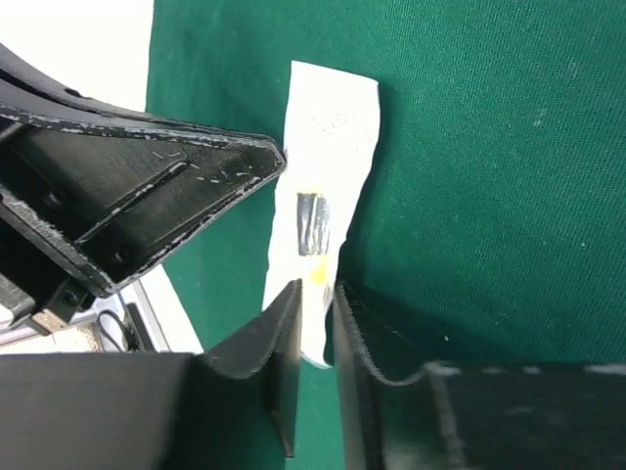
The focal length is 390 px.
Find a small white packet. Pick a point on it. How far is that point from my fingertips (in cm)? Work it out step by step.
Where the fingertips would meet: at (317, 287), depth ≈ 14.9 cm
Small white packet: at (334, 110), depth ≈ 12.7 cm
Forward = object depth − fingertip depth = 12.7 − 14.9 = -2.2 cm
Right of the fingertips ≈ 0.6 cm
Down from the fingertips ≈ -6.1 cm
Total distance = √(forward² + right² + down²) = √((-2.2)² + 0.6² + (-6.1)²) = 6.5 cm
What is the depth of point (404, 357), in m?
0.077
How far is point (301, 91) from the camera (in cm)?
13.8
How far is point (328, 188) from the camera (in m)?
0.135
